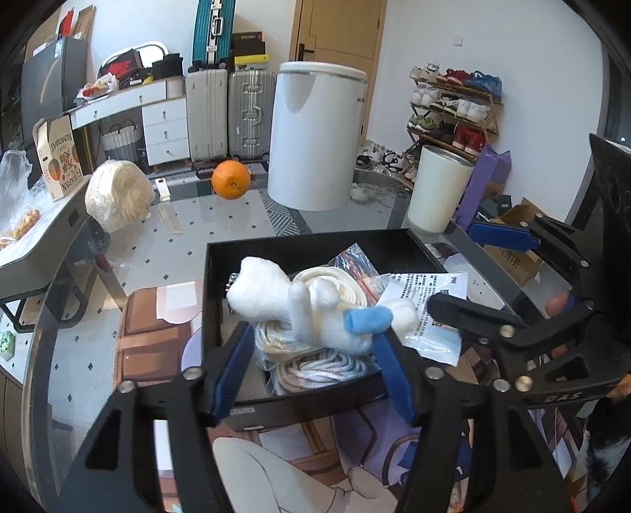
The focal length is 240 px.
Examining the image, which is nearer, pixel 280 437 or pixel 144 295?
pixel 280 437

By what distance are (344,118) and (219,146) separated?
5.265 feet

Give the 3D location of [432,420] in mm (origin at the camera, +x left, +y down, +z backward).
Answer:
(-32, 44, -50)

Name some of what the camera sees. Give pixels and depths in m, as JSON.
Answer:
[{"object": "printed plastic packet", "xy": [411, 289], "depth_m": 0.159}, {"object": "large white cylindrical appliance", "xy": [316, 138], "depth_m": 0.298}, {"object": "white tumbler", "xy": [438, 190], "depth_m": 0.297}, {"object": "picture mat", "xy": [158, 328], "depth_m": 0.180}, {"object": "black box", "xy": [284, 247], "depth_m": 0.176}]

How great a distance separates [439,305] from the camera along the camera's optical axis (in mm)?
113

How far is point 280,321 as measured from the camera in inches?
5.30

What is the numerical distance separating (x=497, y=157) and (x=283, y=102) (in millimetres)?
1309

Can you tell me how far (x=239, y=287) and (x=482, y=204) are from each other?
145.9 cm

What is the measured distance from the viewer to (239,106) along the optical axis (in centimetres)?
139.1

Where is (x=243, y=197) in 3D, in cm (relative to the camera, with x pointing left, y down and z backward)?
(11.7, -10.7, -37.9)

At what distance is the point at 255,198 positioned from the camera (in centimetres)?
38.0

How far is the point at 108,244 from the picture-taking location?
0.844 ft

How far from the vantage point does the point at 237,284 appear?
13.2cm

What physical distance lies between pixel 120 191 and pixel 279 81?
0.897 ft

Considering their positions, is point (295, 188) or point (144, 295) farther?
point (295, 188)

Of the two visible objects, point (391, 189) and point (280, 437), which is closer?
point (280, 437)

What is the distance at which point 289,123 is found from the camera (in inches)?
11.43

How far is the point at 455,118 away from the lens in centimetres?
111.9
